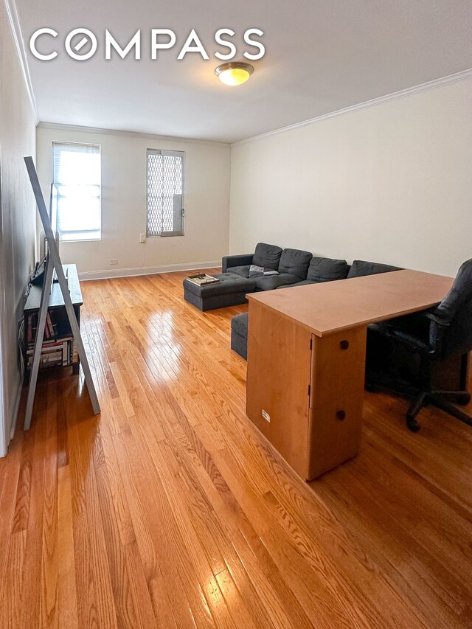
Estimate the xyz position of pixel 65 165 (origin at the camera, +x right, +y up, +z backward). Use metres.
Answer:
(-2.87, 2.50, -5.80)

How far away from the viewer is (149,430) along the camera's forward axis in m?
2.23

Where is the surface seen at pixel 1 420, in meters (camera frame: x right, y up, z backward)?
(-1.29, -0.59, -1.91)

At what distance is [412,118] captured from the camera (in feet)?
12.1

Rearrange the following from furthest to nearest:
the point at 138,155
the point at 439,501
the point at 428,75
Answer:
the point at 138,155 > the point at 428,75 > the point at 439,501

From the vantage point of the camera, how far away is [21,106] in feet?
10.5

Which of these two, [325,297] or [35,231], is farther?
[35,231]

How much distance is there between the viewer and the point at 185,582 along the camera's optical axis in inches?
51.9

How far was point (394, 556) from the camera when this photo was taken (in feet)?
4.72

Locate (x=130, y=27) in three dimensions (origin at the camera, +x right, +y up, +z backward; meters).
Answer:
(-0.78, 2.10, -2.53)

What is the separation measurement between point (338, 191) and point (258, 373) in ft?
11.6

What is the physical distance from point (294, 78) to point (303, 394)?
3.22 meters

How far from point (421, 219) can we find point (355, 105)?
1715 mm

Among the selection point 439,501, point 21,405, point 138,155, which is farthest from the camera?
point 138,155

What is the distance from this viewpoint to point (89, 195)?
239 inches

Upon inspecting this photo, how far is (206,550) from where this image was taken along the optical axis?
1.45 m

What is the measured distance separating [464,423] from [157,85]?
422 centimetres

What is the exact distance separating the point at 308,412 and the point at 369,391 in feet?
4.19

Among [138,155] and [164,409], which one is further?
[138,155]

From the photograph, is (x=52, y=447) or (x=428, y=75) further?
(x=428, y=75)

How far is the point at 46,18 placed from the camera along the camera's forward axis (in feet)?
7.96

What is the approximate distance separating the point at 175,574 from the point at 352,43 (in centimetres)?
355

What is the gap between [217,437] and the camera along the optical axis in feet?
7.10
